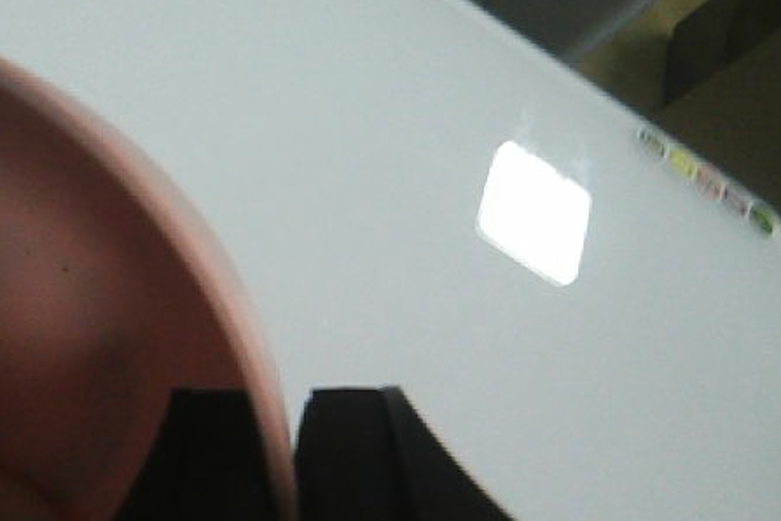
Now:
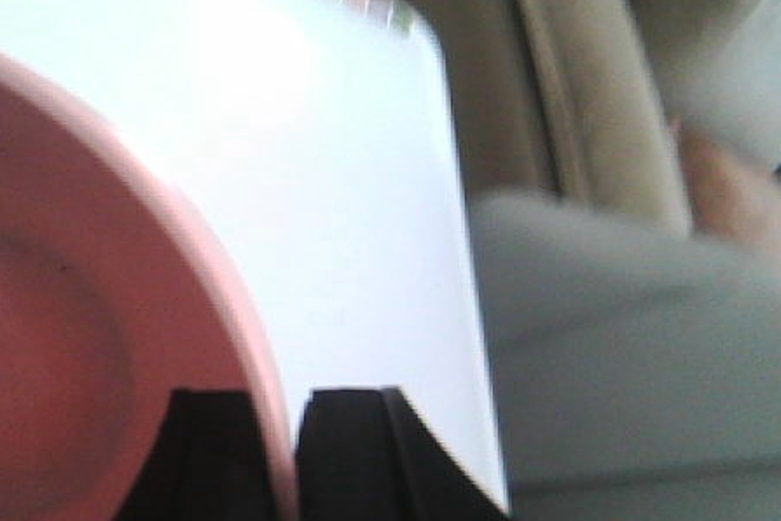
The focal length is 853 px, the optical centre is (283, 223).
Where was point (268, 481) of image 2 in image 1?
on the gripper
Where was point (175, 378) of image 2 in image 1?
moved
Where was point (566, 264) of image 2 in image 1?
out of view
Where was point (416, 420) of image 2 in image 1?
on the gripper
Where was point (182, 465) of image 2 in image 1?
on the gripper
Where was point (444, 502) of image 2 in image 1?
on the gripper
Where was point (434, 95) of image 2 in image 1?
out of view
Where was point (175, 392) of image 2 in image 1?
on the gripper
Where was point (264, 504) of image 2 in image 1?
on the gripper
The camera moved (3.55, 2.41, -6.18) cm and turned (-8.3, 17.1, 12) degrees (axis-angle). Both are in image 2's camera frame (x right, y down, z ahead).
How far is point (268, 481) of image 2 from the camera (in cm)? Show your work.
In image 1: it moves with the camera, so can't triangulate
Estimated depth ≈ 8.8 cm
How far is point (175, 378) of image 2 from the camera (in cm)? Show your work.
In image 1: it moved, so can't triangulate
Estimated depth ≈ 14.8 cm
